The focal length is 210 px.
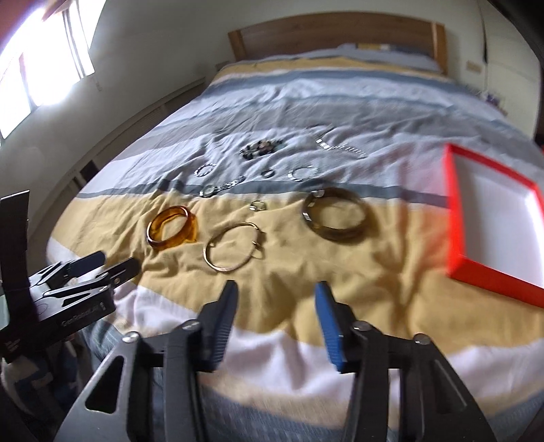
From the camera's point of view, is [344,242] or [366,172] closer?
[344,242]

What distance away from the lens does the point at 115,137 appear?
103.8cm

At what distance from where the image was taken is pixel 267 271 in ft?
0.60

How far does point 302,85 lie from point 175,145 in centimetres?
53.3

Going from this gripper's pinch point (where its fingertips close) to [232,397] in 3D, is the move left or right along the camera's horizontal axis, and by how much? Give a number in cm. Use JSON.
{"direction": "left", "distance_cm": 3.2}

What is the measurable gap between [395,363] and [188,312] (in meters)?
0.18

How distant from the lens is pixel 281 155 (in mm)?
324

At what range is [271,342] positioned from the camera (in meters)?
0.15

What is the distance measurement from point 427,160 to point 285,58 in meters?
1.41

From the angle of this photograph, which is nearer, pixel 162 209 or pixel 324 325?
pixel 324 325

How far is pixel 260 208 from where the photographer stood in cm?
25.6

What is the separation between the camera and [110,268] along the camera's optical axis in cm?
13.4

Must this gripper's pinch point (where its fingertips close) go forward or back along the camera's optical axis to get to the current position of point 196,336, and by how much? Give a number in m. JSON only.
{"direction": "back", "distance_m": 0.058}

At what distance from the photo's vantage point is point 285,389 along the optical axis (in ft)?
0.38

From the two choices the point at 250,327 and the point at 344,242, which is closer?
the point at 250,327

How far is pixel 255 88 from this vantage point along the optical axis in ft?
2.62

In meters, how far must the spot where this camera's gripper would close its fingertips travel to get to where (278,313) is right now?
0.05

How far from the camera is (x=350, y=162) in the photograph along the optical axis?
285 mm

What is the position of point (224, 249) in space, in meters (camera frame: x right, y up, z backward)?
(-0.056, -0.018, -0.221)

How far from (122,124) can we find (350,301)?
5.569 ft

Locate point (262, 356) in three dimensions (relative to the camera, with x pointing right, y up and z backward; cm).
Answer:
(-1.1, -9.5, -14.0)

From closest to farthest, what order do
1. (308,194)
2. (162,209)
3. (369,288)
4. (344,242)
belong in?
(369,288) → (344,242) → (308,194) → (162,209)

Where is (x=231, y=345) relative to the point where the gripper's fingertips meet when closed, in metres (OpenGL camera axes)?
(-0.038, -0.056, -0.020)

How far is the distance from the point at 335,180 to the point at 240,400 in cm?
25.8

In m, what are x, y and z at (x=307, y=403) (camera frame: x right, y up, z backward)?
(0.020, -0.113, -0.103)

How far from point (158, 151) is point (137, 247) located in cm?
37.5

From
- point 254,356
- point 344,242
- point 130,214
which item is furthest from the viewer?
point 130,214
